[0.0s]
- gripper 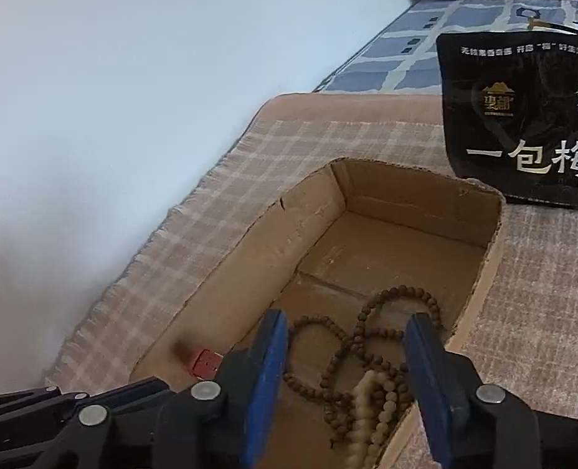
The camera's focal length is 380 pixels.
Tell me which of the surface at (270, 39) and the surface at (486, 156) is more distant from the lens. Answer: surface at (270, 39)
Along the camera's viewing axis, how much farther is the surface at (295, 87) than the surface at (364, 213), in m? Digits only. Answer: 0.296
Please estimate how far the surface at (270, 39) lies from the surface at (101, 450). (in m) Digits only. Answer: 0.629
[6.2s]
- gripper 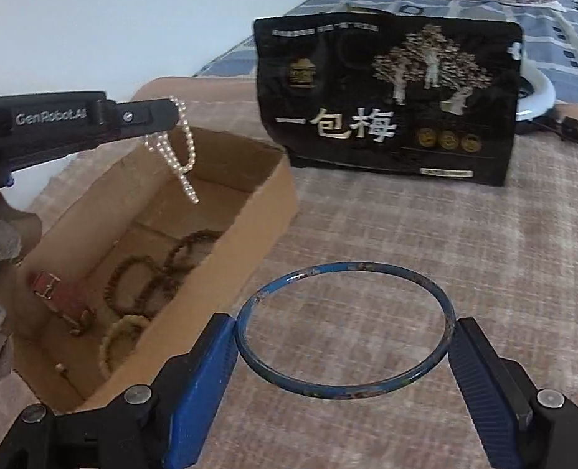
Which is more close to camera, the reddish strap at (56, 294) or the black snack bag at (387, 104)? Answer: reddish strap
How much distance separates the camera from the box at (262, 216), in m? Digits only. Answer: 0.285
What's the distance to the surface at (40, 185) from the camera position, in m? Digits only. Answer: 0.485
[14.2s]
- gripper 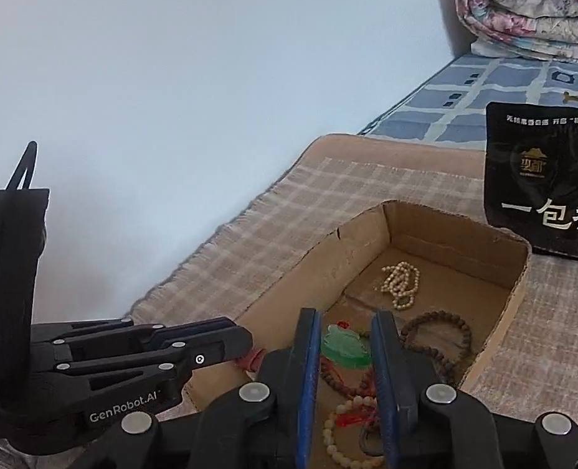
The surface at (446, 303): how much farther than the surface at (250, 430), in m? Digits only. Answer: 0.242
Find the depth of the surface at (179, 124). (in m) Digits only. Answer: 0.473
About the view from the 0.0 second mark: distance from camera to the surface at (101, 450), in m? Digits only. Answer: 0.064
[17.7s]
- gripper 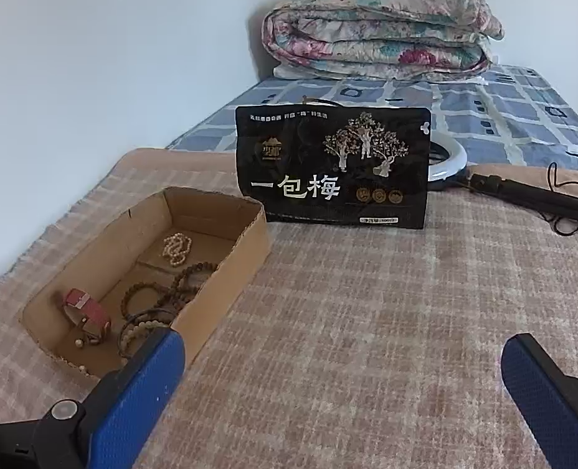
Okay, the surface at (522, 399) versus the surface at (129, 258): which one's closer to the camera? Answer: surface at (522, 399)
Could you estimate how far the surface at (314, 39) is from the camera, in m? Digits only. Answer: 1.085
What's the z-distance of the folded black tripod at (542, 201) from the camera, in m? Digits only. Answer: 0.442
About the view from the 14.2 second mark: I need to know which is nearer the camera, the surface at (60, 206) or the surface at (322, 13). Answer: surface at (60, 206)
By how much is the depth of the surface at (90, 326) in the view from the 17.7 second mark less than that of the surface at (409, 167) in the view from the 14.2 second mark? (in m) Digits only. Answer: 0.176
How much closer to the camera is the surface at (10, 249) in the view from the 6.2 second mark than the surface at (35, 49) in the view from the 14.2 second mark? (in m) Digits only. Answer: 0.176
